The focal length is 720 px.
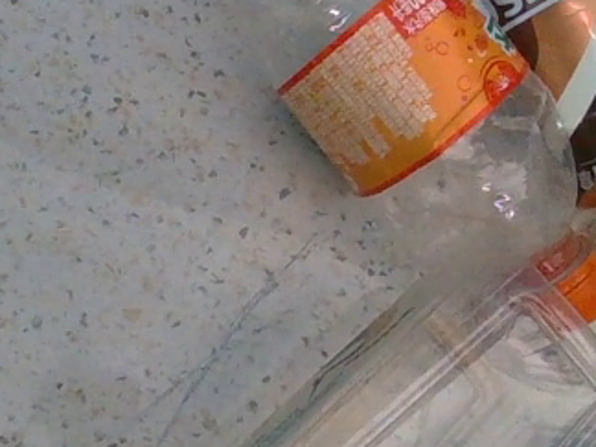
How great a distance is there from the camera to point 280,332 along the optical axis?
0.723 feet

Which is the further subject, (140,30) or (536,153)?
(140,30)

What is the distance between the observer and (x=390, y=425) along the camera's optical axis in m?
0.168

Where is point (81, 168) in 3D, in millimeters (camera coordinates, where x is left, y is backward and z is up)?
(66, -215, 17)

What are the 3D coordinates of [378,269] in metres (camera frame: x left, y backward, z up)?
(-0.025, -0.234, -0.015)

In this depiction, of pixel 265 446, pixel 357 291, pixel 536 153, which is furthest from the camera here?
pixel 357 291

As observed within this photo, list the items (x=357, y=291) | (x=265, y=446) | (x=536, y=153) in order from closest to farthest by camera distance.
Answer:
(x=265, y=446), (x=536, y=153), (x=357, y=291)

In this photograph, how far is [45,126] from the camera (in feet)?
0.705

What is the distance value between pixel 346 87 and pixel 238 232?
5.7cm

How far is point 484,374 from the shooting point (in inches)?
6.92

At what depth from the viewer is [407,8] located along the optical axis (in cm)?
19.3

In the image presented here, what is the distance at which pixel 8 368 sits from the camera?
0.639 feet

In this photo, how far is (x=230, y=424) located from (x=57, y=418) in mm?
51

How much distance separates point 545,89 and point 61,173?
0.466ft

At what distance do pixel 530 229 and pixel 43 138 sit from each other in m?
0.145

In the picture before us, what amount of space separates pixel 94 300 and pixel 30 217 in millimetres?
31

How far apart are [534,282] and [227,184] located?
95 millimetres

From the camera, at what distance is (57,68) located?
22.0 cm

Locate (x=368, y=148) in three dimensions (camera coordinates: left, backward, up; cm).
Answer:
(-1.9, -20.3, 2.0)

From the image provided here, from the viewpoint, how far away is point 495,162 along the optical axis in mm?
201

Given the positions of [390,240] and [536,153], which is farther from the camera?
[390,240]

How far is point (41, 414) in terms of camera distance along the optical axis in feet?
0.638
